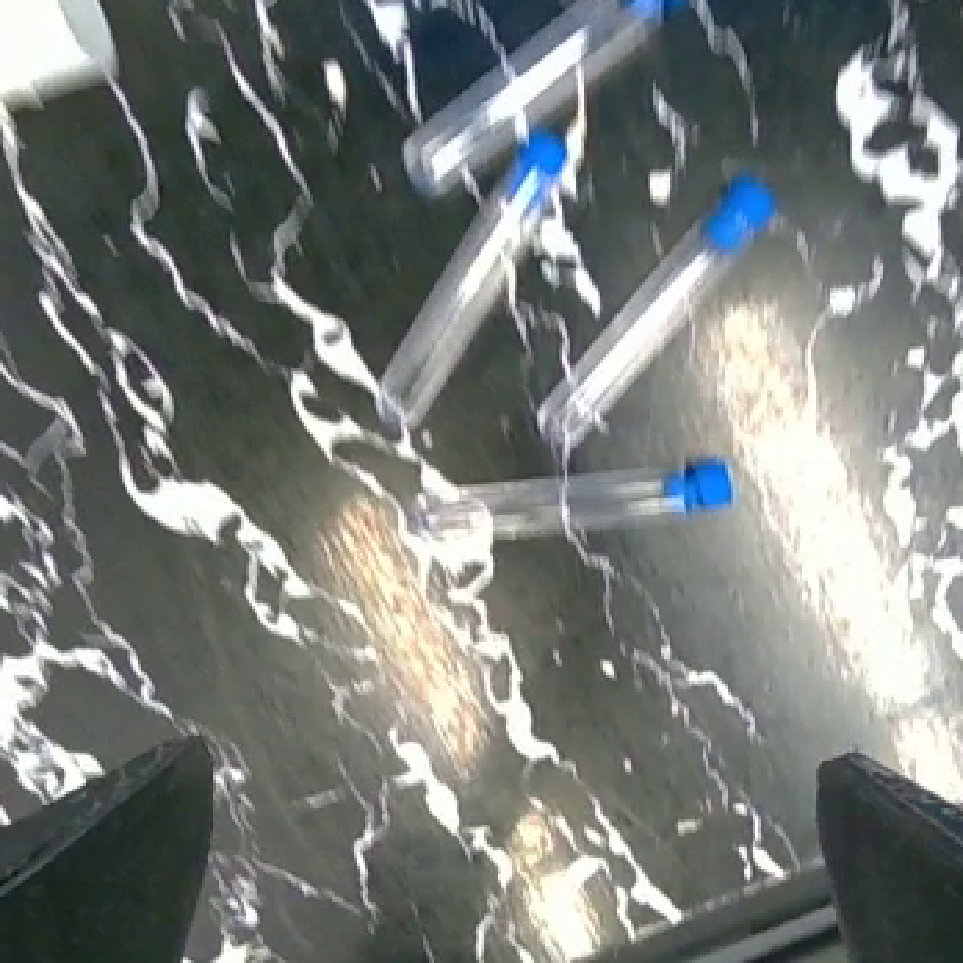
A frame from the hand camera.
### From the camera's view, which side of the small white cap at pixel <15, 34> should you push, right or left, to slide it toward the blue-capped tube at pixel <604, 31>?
left

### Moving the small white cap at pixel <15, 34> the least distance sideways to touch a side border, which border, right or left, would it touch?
left

